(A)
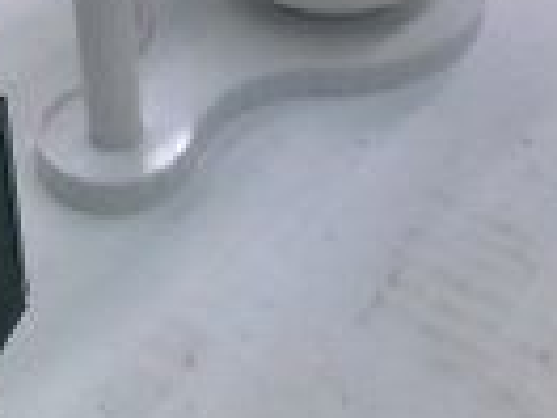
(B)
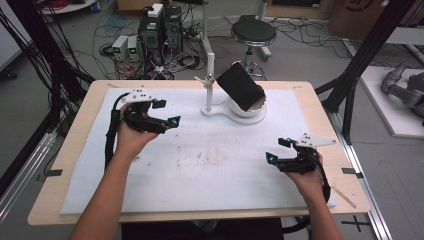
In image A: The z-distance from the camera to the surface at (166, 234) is 320 mm.
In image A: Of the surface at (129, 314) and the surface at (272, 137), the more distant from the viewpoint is the surface at (272, 137).
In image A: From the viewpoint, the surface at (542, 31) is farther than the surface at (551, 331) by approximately 112 mm.
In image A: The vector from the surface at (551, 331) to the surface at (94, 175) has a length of 162 mm.
